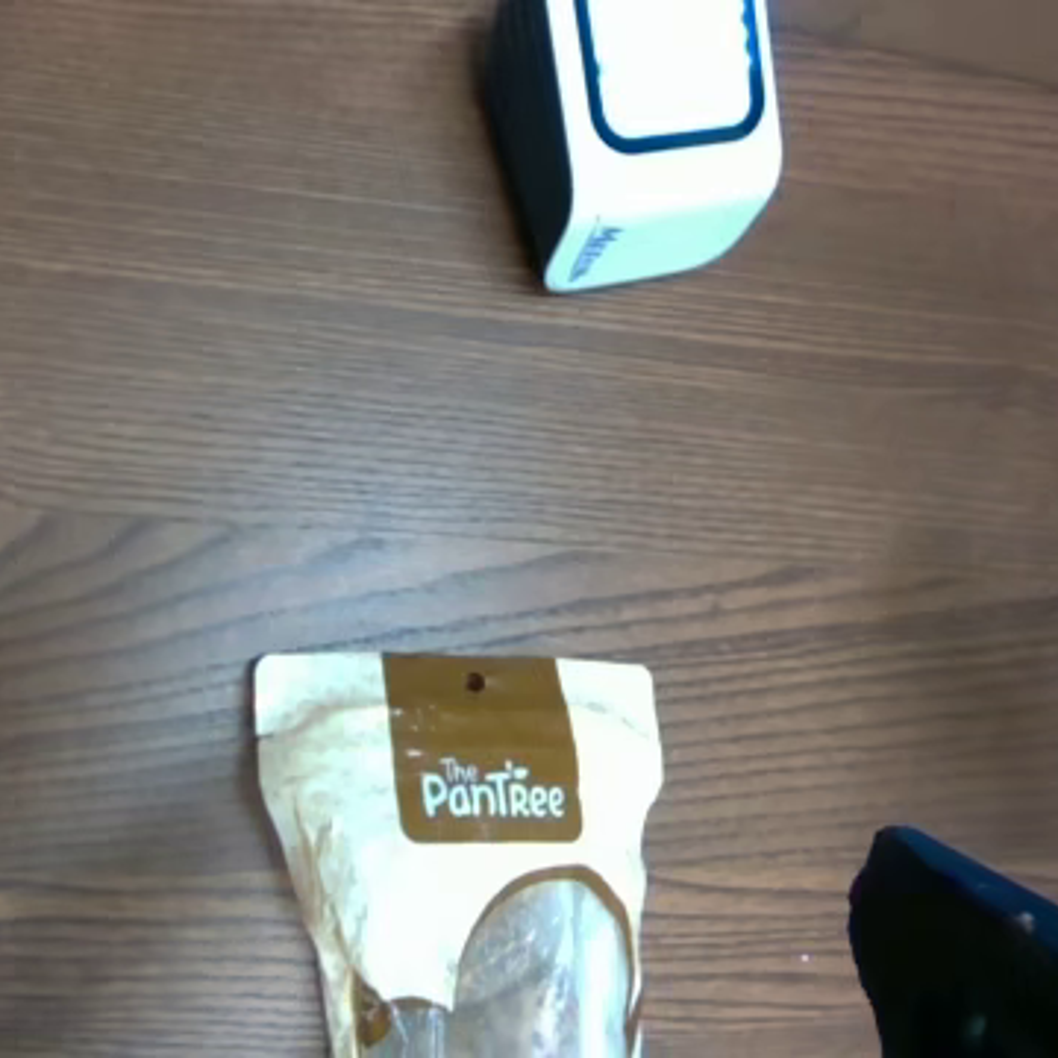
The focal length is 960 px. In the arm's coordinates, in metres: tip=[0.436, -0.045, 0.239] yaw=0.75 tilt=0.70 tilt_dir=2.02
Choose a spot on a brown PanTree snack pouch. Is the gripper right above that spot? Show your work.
Brown PanTree snack pouch: at (459, 768)
Where the gripper would land: (217, 771)
Gap right in the picture ≈ 0.076 m
Gap up in the picture ≈ 0.003 m
Picture right, in the arm's axes = (cos(yaw), sin(yaw)) = (cos(0.75), sin(0.75)) = (0.732, 0.682)
Picture up, in the arm's axes = (-sin(yaw), cos(yaw)) = (-0.682, 0.732)
Move = gap right * picture right + gap up * picture up = 0.076 * (0.732, 0.682) + 0.003 * (-0.682, 0.732) = (0.054, 0.054) m
Goal = tip + move = (0.436, -0.045) + (0.054, 0.054) = (0.490, 0.009) m
Length of the move = sqrt(0.054^2 + 0.054^2) = 0.076 m
Lined up (within 0.02 m)? 0.076 >= 0.02, so no
